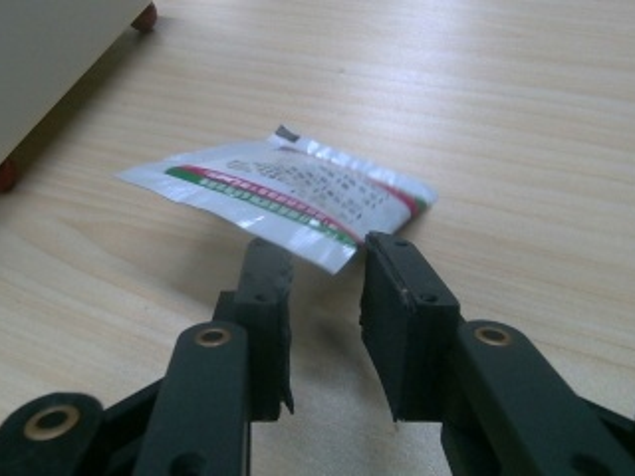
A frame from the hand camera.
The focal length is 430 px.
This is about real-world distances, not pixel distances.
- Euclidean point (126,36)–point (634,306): 25.5 cm
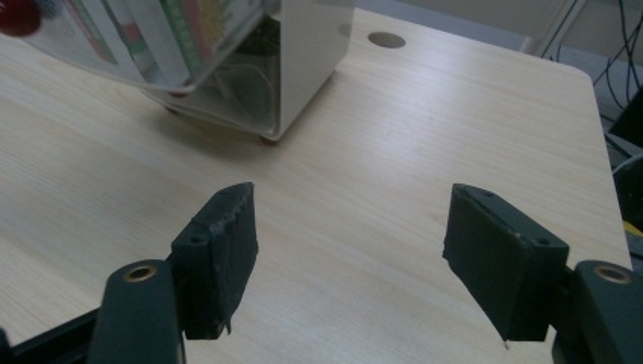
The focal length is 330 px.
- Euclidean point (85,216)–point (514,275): 23.0 cm
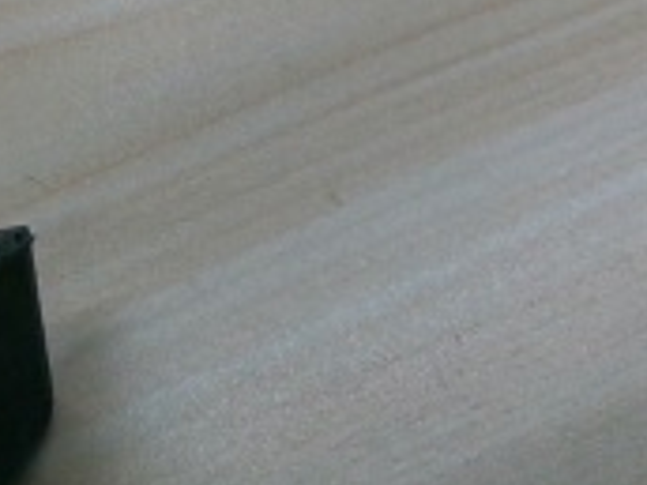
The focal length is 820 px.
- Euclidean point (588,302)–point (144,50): 7.5 cm
